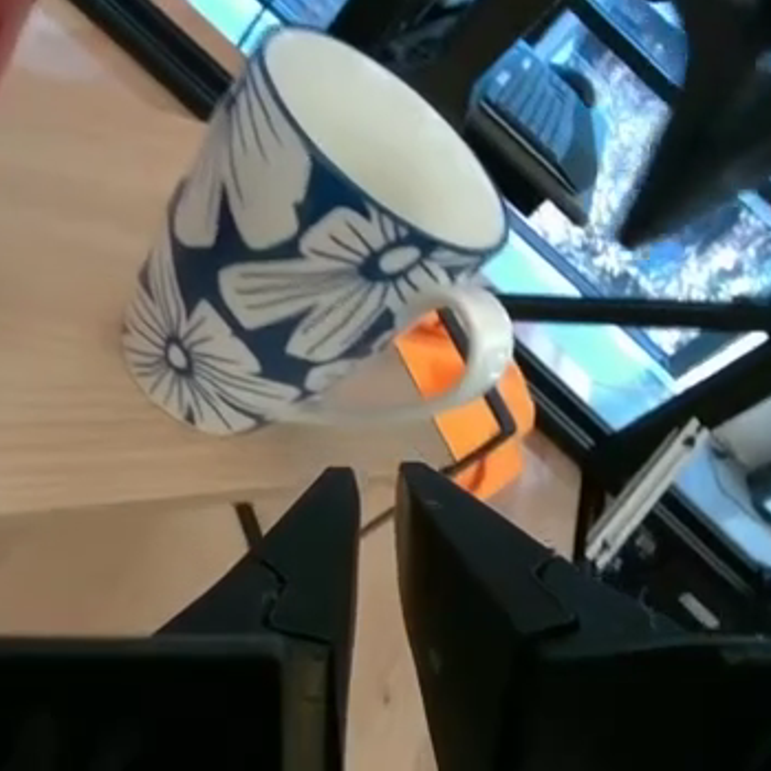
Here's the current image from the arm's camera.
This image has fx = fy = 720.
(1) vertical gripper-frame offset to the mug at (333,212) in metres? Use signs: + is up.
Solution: +0.036
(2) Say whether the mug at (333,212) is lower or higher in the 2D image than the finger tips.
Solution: higher
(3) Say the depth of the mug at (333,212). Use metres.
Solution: 0.162
